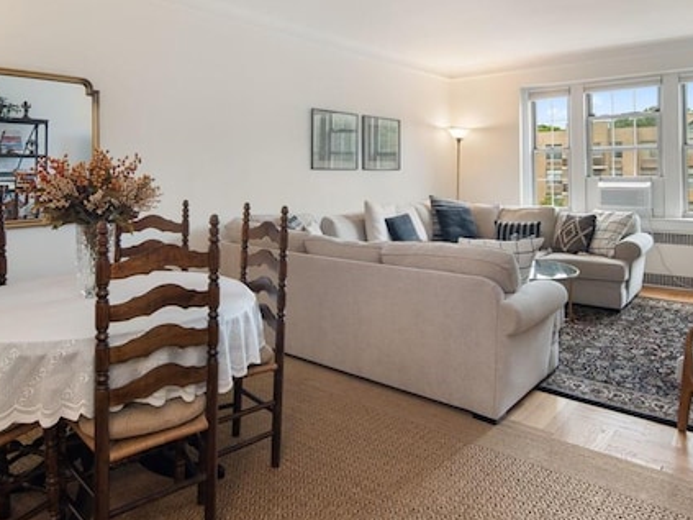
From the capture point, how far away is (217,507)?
2096 mm

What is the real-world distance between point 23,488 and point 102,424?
69 centimetres

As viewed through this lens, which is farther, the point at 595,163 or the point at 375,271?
the point at 595,163

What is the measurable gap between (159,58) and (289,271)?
179 cm

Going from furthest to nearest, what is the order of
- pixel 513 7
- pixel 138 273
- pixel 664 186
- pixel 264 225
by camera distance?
pixel 664 186, pixel 513 7, pixel 264 225, pixel 138 273

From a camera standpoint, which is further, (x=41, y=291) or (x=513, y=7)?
(x=513, y=7)

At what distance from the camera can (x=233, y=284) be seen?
8.08 feet

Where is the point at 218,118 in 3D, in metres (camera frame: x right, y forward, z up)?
(-0.98, 4.45, 1.08)

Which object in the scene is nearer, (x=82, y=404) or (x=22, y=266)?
(x=82, y=404)

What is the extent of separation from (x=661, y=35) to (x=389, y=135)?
269cm

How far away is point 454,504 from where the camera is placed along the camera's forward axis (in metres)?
2.13

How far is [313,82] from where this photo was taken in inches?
208

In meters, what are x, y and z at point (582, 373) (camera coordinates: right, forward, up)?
(1.42, 3.48, -0.68)

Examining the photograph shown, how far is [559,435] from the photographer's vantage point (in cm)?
270

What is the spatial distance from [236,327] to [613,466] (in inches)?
65.7

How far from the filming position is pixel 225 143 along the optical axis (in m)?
4.51

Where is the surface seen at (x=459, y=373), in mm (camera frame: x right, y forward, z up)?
(569, 2902, -570)

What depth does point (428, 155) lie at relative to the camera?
22.8ft

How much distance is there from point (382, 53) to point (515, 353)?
12.9ft

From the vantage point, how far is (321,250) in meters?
3.52

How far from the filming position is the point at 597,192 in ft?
21.4

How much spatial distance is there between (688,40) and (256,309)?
5.37 metres

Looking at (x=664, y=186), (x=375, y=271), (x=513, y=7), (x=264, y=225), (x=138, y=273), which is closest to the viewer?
(x=138, y=273)
